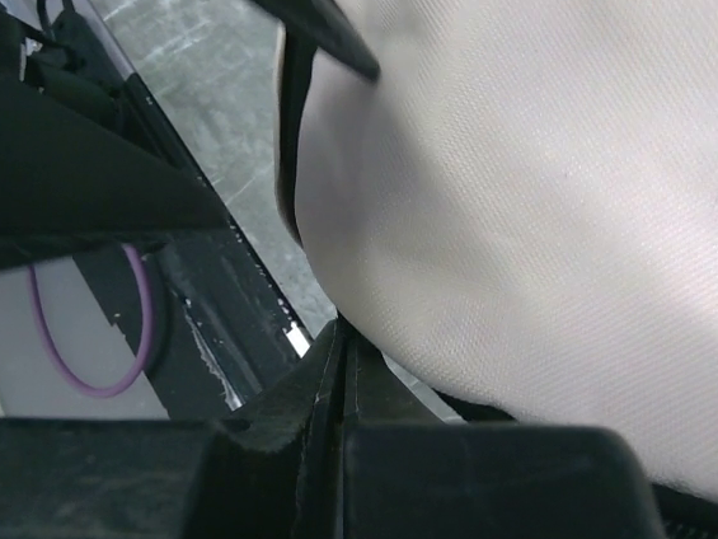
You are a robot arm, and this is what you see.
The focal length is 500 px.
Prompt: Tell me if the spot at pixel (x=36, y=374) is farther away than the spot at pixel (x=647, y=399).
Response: yes

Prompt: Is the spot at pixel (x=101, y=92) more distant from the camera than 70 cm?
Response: no

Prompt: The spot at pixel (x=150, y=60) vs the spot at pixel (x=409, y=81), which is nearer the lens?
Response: the spot at pixel (x=409, y=81)

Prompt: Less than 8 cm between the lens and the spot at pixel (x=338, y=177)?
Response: no

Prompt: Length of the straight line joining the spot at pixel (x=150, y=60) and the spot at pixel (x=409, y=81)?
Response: around 29.9 cm

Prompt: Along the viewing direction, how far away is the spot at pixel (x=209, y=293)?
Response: around 32.7 cm

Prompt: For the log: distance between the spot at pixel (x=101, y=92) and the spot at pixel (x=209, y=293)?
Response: around 15.7 cm

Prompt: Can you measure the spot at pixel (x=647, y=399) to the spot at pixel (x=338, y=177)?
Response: around 8.9 cm

